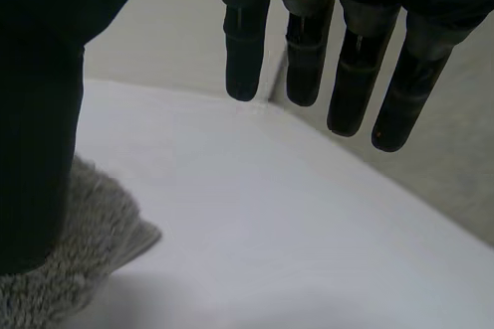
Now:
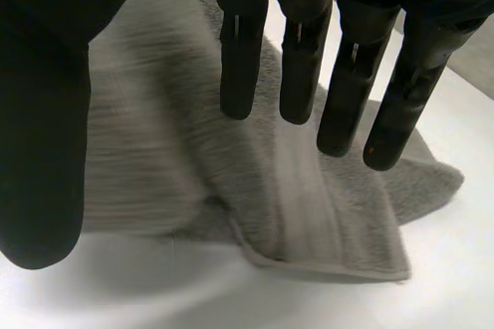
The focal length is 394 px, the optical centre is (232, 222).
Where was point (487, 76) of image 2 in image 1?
[429, 188]
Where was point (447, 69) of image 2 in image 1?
[390, 181]
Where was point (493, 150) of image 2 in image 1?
[431, 268]
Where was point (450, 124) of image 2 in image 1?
[383, 240]
